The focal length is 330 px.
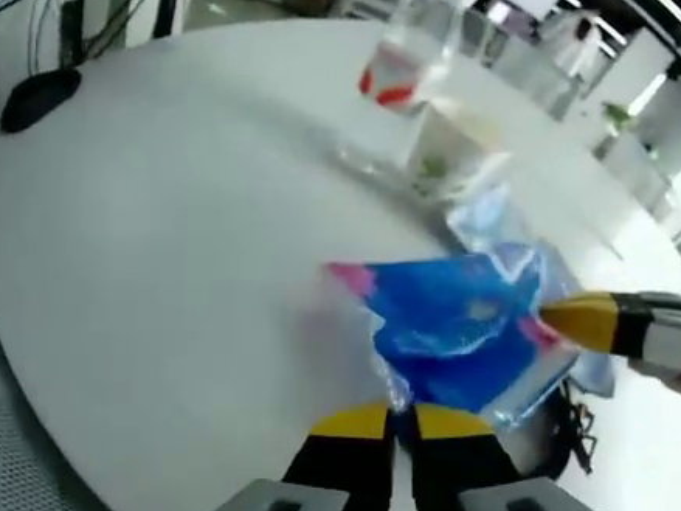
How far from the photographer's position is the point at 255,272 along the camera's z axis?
0.18 metres

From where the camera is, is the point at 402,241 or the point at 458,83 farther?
the point at 458,83

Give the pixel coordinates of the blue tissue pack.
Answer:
[463,325]

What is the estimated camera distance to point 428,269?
0.17m

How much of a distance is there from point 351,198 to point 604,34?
5933mm

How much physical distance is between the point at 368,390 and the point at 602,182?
0.85 m

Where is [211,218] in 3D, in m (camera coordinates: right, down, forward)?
(-0.082, -0.023, 0.197)

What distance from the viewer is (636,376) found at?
240 mm

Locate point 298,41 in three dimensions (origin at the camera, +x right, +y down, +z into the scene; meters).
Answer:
(-0.078, -0.335, 0.438)

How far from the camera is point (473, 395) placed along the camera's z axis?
4.92 inches

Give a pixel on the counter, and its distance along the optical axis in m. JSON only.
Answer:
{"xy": [160, 271], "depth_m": 0.165}

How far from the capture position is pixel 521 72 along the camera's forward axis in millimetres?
1195

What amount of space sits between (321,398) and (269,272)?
0.252ft

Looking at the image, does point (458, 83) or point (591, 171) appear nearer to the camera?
point (458, 83)

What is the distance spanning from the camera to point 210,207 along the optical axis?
0.662ft

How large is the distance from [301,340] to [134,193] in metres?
0.15

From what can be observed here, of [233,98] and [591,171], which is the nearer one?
[233,98]

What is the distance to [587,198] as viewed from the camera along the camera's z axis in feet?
1.60

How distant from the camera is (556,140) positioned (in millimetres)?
649
